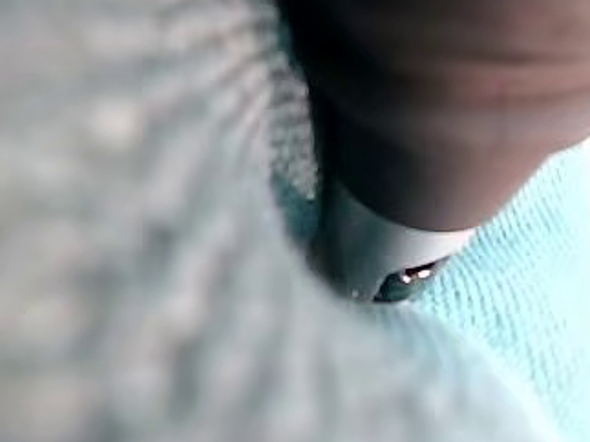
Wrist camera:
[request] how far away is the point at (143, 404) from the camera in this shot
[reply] Roughly 7.5 centimeters
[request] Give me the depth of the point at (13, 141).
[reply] Roughly 7.7 centimeters
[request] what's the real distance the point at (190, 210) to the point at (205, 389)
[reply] Roughly 2.9 centimeters
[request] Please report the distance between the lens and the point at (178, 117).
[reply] Roughly 9.8 centimeters
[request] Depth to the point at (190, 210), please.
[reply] Roughly 9.3 centimeters
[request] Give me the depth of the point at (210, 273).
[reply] Roughly 9.0 centimeters
